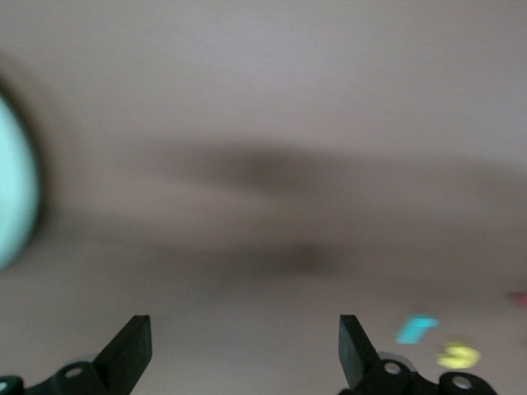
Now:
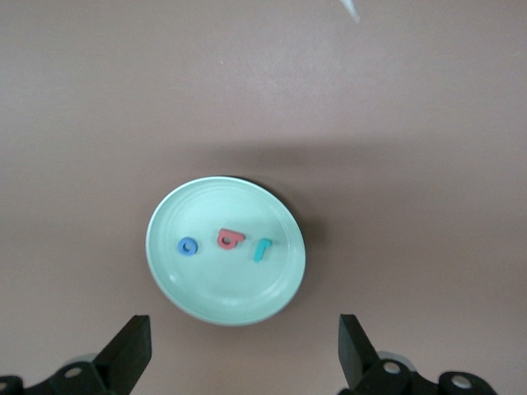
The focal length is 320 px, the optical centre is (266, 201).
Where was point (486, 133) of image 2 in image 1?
[316, 39]
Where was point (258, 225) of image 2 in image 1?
out of view
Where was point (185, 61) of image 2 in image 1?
out of view
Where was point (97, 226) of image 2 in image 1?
out of view
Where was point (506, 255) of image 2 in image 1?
[328, 231]
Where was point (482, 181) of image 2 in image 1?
[306, 115]
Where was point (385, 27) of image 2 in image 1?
out of view
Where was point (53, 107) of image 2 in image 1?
out of view
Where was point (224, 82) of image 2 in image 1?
out of view
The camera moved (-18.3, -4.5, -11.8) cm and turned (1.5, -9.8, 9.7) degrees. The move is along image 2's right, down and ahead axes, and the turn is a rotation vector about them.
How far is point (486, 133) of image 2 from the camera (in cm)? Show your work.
In image 1: (316, 39)
Lens distortion: small
Corrected for the turn = (316, 39) rotated by (-1.5, 9.8, -9.7) degrees = (344, 33)
Parallax in x = 344 - 486 = -142 px
Pixels from centre = 344 - 266 = 78 px
Depth = (focal length * move right - pixels from centre * move ahead) / parallax = (320 * (-18.3) - 78 * (-11.8)) / (-142) = (-5856 - (-920.4)) / (-142) = -4935.6 / (-142) = 34.8 cm
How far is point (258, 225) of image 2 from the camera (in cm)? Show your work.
In image 1: out of view, so can't triangulate
Depth by eye ≈ 39.8 cm
